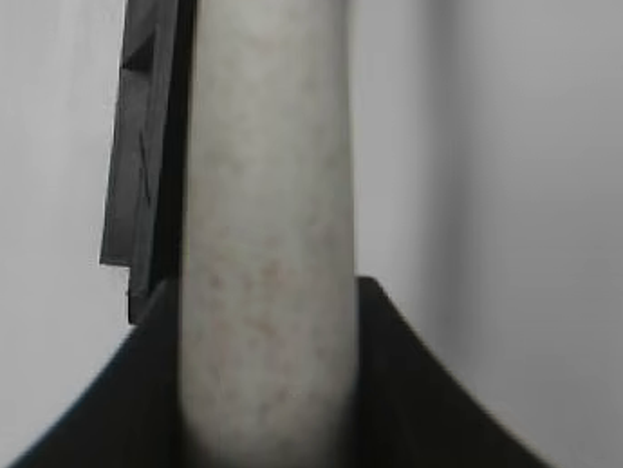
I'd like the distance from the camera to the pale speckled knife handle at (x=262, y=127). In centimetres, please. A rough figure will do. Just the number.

9

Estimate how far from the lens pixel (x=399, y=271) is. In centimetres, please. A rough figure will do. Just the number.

35

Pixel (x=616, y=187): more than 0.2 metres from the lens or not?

Yes

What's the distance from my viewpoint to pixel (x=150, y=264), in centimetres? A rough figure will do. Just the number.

23

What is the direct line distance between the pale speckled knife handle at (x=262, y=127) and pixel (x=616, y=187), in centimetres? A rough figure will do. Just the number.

29

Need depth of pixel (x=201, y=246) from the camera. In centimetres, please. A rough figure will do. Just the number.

9

